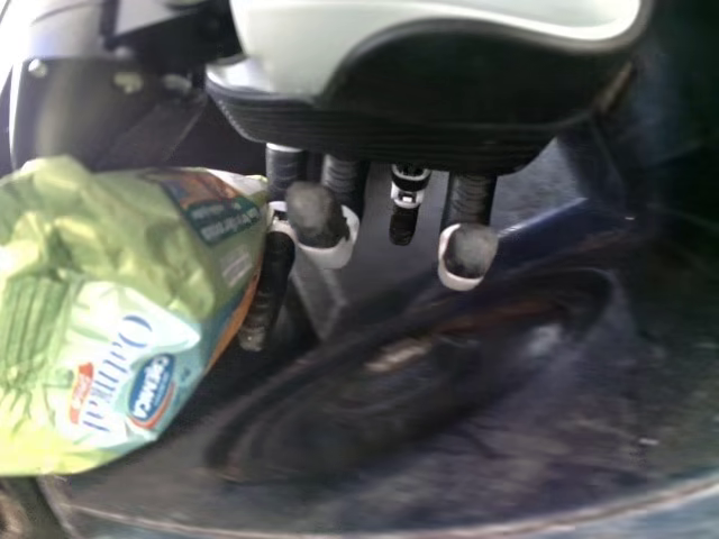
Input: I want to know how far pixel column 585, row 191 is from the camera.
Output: 31.2 centimeters
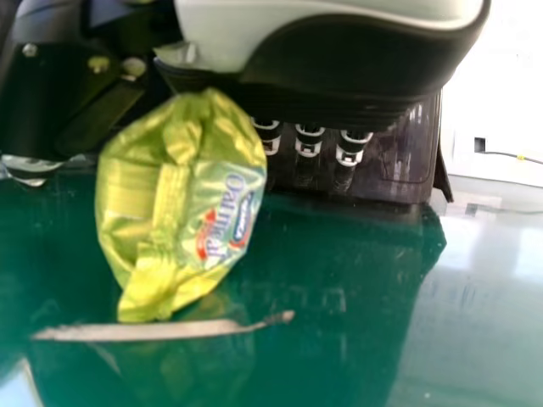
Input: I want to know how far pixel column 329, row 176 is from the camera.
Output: 17.9 centimeters
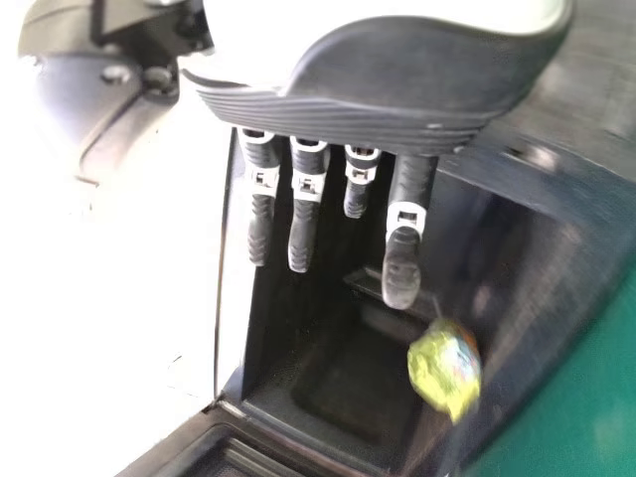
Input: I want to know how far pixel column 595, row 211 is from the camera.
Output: 16.2 centimeters
